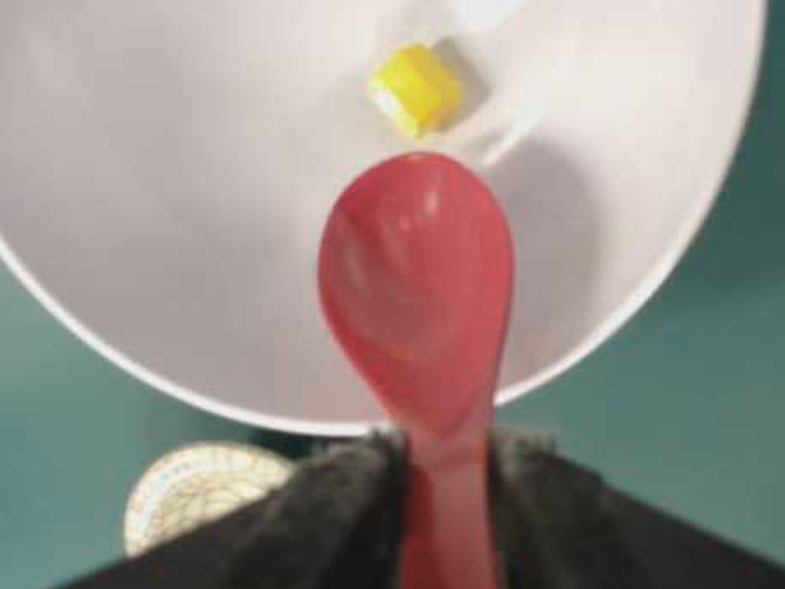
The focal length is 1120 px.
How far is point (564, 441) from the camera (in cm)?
25.9
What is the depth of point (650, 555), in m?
0.097
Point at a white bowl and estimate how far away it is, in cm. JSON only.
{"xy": [151, 135], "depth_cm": 21.6}
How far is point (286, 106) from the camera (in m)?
0.224
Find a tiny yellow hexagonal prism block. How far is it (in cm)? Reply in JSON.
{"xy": [412, 87], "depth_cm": 21.3}
